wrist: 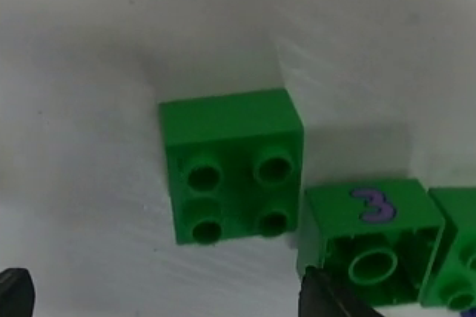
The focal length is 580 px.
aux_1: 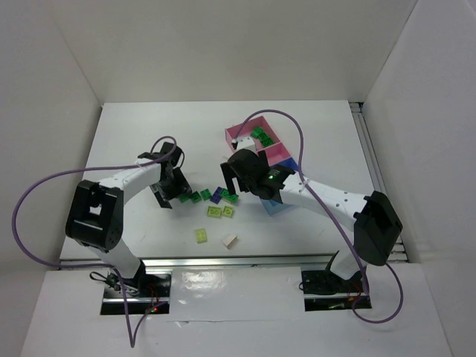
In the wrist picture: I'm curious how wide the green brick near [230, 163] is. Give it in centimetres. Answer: The span of the green brick near [230, 163] from edge to edge is 3.0 cm.
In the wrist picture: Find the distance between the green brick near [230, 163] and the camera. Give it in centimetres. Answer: The distance from the camera to the green brick near [230, 163] is 13.2 cm.
